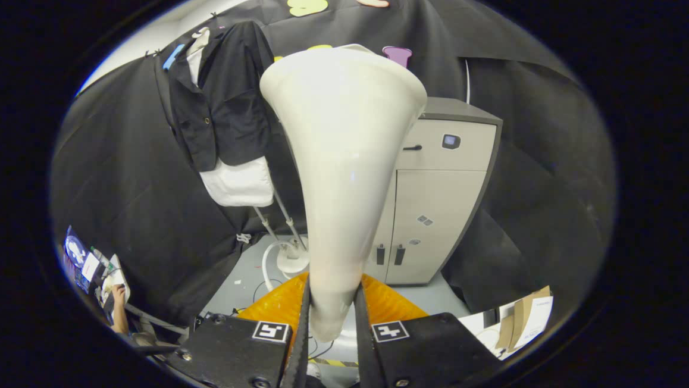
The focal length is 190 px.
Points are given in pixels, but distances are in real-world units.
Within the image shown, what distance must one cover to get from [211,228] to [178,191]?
29.1 centimetres

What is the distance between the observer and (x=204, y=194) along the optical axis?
0.731 meters

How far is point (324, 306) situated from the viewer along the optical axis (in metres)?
0.098

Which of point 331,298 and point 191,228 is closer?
point 331,298

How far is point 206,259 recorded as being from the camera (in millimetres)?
738

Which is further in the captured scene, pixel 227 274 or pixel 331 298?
pixel 227 274

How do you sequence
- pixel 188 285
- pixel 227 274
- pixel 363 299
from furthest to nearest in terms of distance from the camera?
pixel 227 274 > pixel 188 285 > pixel 363 299

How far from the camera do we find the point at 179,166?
1.914 ft

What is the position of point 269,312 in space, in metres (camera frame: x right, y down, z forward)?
(-0.039, 0.072, 0.077)

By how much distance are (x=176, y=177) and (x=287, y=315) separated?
86.4 centimetres

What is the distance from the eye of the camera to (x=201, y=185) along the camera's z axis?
71.6 centimetres

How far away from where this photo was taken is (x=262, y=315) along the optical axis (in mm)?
72

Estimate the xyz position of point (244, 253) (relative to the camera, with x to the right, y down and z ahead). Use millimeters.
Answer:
(-608, 420, 1007)

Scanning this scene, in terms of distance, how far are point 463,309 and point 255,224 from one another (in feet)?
4.095

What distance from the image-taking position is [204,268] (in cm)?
72.0

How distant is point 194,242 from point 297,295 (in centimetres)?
91.2

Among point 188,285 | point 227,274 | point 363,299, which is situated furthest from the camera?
point 227,274

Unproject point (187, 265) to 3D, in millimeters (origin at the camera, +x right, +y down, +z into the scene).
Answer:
(-749, 393, 613)

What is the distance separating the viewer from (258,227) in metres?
1.079

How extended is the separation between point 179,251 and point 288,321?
2.995ft

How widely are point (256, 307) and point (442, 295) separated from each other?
903 millimetres

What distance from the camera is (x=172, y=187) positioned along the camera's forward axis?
558 millimetres

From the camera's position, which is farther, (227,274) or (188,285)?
(227,274)
